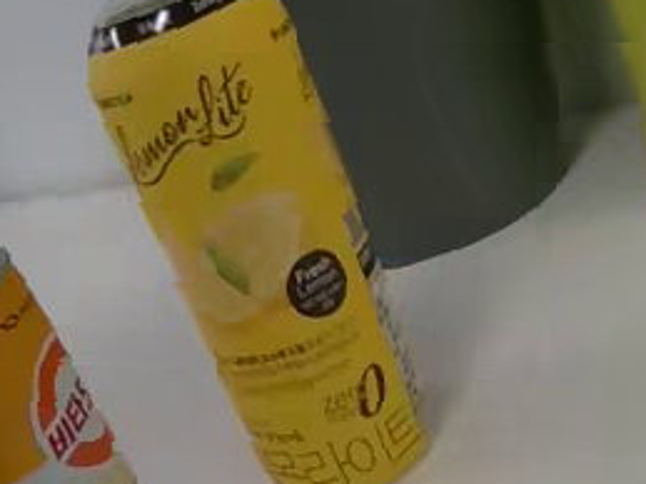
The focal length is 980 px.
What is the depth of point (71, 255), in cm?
69.8
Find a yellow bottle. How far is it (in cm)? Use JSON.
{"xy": [213, 103], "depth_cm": 26.9}
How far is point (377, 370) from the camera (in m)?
0.32
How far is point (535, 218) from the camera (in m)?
0.48
